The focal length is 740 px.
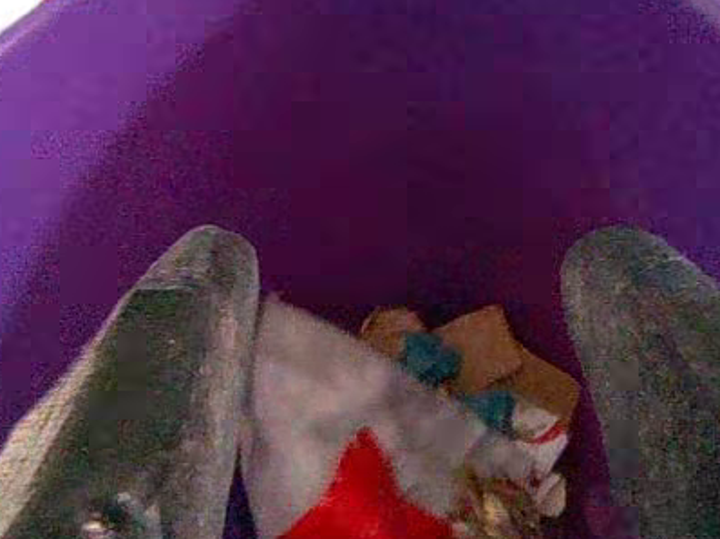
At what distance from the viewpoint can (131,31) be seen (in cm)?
27.0

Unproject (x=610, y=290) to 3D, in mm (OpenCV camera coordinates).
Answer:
(29, 2, 87)

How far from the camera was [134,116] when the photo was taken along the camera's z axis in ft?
0.97

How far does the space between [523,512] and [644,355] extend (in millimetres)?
324

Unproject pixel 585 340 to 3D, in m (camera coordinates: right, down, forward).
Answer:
(0.029, 0.009, 0.096)

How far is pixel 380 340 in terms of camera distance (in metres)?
0.43

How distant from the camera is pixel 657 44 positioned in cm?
20.2

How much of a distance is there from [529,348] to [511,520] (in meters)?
0.09

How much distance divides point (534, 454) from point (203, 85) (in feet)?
0.83

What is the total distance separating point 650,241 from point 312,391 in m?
0.32

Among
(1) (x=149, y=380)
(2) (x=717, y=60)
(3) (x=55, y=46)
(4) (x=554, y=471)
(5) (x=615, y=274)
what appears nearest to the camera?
(1) (x=149, y=380)

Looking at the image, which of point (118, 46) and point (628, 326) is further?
point (118, 46)

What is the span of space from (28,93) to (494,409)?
0.912 ft

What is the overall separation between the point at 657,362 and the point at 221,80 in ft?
0.84

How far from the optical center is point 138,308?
0.07 m

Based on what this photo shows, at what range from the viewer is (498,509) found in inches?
14.86

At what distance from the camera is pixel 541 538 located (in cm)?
37.3

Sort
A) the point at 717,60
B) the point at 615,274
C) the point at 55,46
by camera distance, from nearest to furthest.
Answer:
the point at 615,274 < the point at 717,60 < the point at 55,46

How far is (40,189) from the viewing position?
0.937 feet

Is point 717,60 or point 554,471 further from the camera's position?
point 554,471

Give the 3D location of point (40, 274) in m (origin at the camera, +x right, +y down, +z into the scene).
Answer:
(-0.130, 0.002, 0.297)

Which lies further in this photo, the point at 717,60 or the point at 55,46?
the point at 55,46

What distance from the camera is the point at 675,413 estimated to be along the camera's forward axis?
0.235 ft
